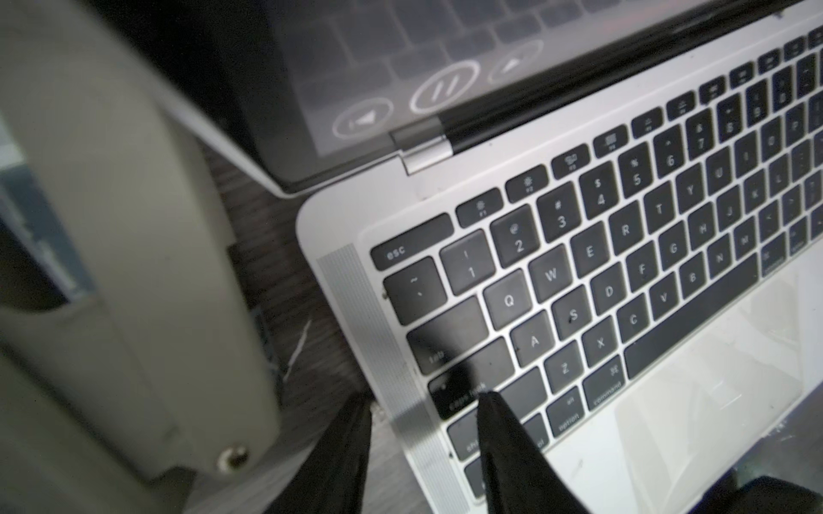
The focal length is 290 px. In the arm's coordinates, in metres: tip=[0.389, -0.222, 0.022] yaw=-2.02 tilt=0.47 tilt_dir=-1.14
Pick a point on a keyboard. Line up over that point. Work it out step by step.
Keyboard: pixel (695, 207)
Where the gripper would land: (419, 409)
Offset right in the image ≈ 0.125 m
Offset up in the image ≈ 0.061 m
Image right, in the arm's axes = (cos(yaw), sin(yaw)) = (cos(-2.02), sin(-2.02)) = (-0.434, -0.901)
Image up, in the arm's axes = (-sin(yaw), cos(yaw)) = (0.901, -0.434)
Move = offset right × image right + offset up × image up = 0.125 × (-0.434, -0.901) + 0.061 × (0.901, -0.434) = (0.001, -0.139) m
Goal = tip + move = (0.389, -0.222) + (0.001, -0.139) = (0.390, -0.361) m
Length of the move = √(0.001² + (-0.139)²) = 0.139 m
Lined up before moving (within 0.02 m)? 0.139 ≥ 0.02, so no
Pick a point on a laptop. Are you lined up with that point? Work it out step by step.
Laptop: pixel (558, 165)
Where the gripper would land: (419, 409)
Offset right in the image ≈ 0.049 m
Offset up in the image ≈ 0.075 m
Image right, in the arm's axes = (cos(yaw), sin(yaw)) = (cos(-2.02), sin(-2.02)) = (-0.434, -0.901)
Image up, in the arm's axes = (-sin(yaw), cos(yaw)) = (0.901, -0.434)
Move = offset right × image right + offset up × image up = 0.049 × (-0.434, -0.901) + 0.075 × (0.901, -0.434) = (0.046, -0.077) m
Goal = tip + move = (0.389, -0.222) + (0.046, -0.077) = (0.435, -0.299) m
Length of the move = √(0.046² + (-0.077)²) = 0.090 m
Lined up (within 0.02 m)? 0.090 ≥ 0.02, so no
